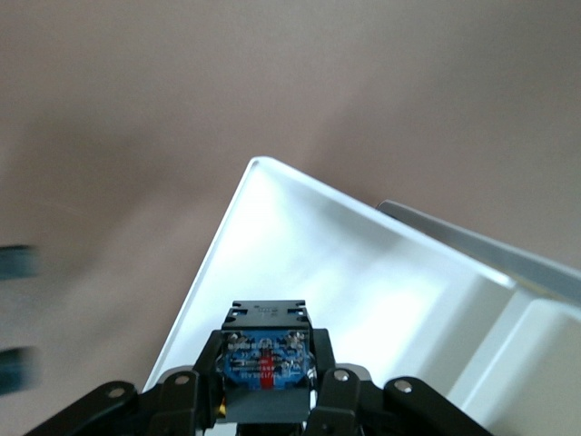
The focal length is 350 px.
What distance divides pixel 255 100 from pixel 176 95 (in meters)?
0.08

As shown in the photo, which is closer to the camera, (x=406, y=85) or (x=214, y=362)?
(x=214, y=362)

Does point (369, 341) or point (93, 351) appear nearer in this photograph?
point (369, 341)

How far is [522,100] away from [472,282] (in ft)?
0.91

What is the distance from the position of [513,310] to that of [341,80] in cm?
26.5

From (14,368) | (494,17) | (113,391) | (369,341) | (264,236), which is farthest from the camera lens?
(494,17)

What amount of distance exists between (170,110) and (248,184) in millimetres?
192

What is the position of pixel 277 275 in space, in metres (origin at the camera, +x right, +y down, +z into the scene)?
(-0.010, 0.036, 0.225)

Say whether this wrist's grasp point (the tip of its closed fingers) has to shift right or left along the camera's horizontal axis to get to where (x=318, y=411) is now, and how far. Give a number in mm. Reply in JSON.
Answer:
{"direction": "right", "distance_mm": 17}

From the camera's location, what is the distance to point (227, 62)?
342 millimetres

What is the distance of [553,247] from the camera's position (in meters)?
0.43

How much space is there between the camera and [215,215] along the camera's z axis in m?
0.37

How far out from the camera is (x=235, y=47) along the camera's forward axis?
340mm

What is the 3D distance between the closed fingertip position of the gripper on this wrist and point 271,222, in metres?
0.08

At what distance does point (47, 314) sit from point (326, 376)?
384mm

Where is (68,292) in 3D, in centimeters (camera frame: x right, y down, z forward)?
(-24.1, 7.8, 37.4)

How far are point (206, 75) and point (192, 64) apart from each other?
16 mm

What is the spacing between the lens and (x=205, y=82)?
0.34m

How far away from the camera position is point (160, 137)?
35.1cm

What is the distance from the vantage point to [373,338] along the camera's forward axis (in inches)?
9.44

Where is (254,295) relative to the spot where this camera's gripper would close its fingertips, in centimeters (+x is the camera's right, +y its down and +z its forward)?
(-1.4, -1.1, 6.2)

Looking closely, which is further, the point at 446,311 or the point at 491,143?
the point at 491,143

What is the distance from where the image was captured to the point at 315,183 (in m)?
0.19

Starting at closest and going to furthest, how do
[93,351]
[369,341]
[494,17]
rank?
1. [369,341]
2. [494,17]
3. [93,351]

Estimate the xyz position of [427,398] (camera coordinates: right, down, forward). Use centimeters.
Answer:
(3.9, 5.2, 10.2)

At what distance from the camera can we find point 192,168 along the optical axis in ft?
1.18

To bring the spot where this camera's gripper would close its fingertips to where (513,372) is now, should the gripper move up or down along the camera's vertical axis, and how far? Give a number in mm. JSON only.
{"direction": "down", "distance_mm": 22}
